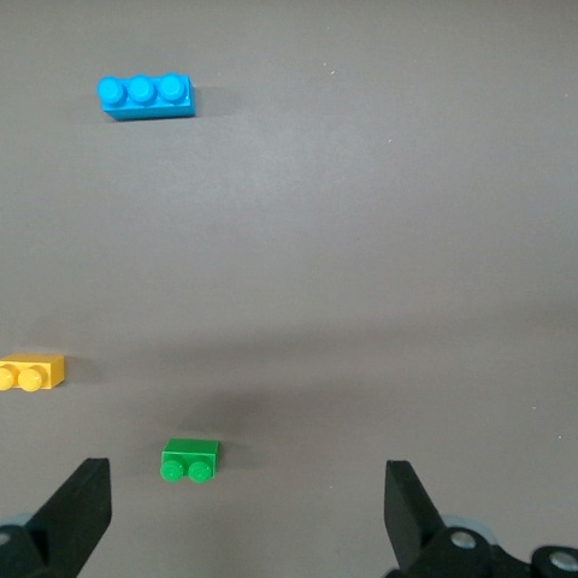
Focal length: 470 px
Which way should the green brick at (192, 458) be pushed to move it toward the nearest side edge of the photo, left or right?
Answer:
left
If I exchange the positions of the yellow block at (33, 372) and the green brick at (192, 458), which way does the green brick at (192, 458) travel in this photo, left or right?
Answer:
left
